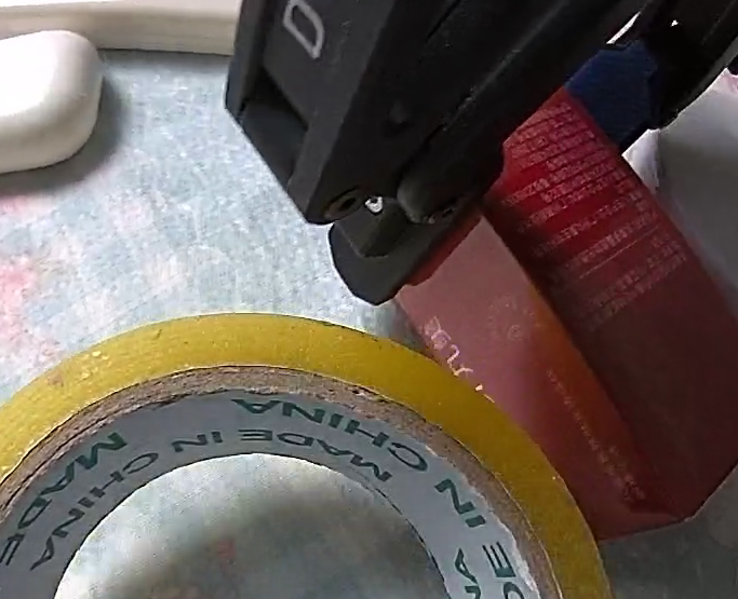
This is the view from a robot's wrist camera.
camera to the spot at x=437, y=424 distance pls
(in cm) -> 8.6 cm
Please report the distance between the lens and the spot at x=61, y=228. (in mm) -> 143 mm
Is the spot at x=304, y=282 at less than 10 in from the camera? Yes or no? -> yes
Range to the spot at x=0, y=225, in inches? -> 5.6 in
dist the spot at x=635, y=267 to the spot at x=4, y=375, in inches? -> 4.9 in
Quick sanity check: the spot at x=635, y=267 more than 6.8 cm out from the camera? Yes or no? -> yes
